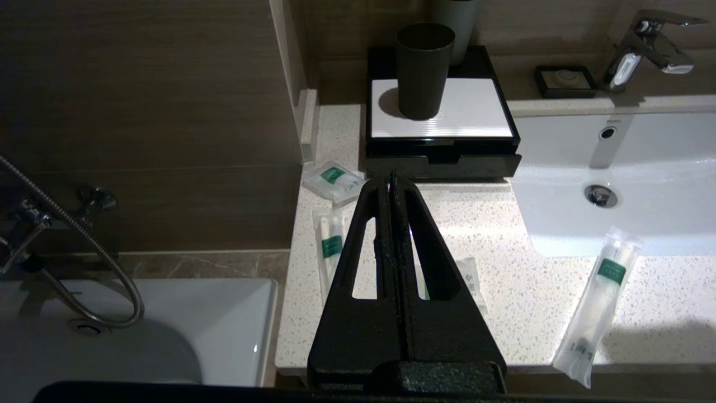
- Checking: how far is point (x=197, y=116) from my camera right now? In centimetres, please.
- Its depth is about 50.1 centimetres.
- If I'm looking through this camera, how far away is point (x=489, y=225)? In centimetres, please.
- About 48.6 centimetres.
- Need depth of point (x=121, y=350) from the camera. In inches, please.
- Approximately 28.7 inches.
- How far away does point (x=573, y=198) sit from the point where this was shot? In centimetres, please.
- I'd estimate 69.7 centimetres.
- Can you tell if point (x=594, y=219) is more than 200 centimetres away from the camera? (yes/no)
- No.
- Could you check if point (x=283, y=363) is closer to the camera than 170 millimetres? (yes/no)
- No.
